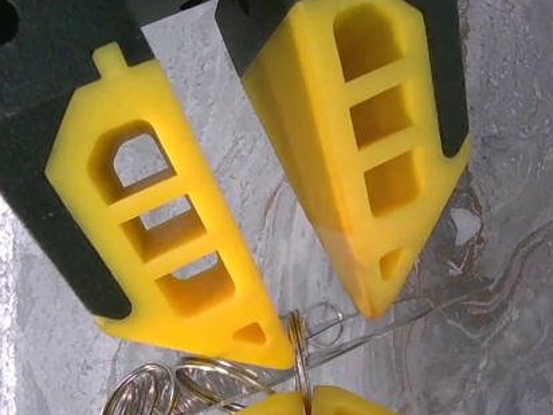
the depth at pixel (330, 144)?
8.2 centimetres
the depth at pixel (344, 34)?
8.1 centimetres
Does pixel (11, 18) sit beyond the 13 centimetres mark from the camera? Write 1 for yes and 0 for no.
0
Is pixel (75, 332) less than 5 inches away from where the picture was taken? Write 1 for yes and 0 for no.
0
